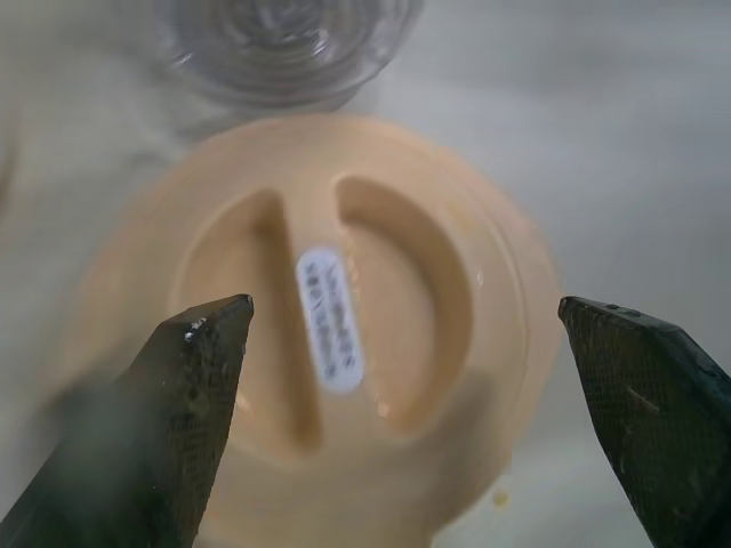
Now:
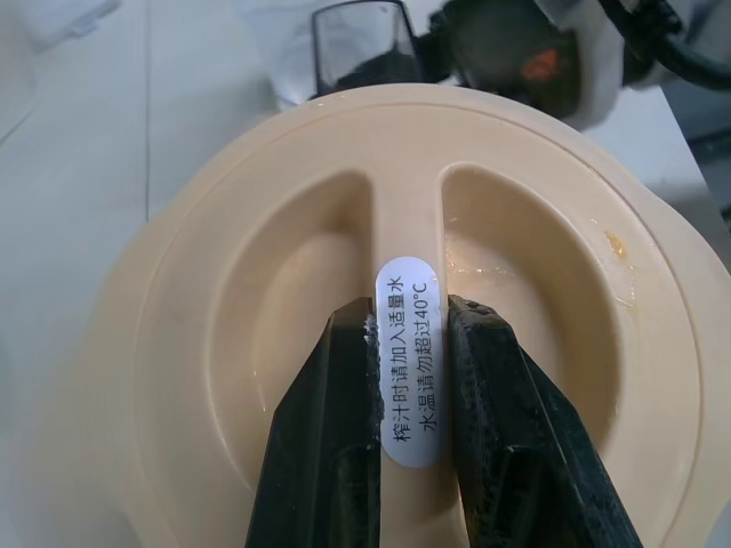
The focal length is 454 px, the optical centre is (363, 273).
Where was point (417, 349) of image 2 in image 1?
moved
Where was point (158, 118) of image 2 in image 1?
out of view
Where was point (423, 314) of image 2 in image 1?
moved
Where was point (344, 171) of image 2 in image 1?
moved
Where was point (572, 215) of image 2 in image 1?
moved
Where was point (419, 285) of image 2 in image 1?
moved
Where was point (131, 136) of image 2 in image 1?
out of view
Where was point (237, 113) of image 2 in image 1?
out of view
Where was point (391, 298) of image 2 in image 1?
moved
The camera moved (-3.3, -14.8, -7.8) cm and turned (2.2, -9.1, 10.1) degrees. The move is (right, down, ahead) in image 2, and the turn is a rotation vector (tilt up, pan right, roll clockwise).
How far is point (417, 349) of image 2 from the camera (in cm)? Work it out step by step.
Match in image 1: it moved, so can't triangulate
Estimated depth ≈ 8.7 cm
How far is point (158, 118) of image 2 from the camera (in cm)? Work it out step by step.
Match in image 1: out of view, so can't triangulate
Estimated depth ≈ 35.0 cm
